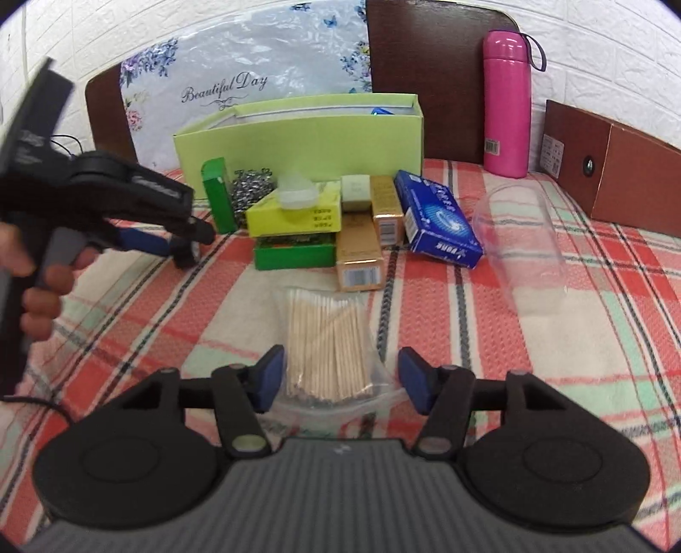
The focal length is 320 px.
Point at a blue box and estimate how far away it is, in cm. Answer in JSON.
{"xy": [436, 225], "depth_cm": 22.7}
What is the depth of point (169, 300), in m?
0.22
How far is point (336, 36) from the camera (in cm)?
35.2
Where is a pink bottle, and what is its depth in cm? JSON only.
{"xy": [507, 50], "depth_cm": 27.1}
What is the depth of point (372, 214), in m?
0.25
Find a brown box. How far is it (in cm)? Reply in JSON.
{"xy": [360, 266], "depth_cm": 20.5}
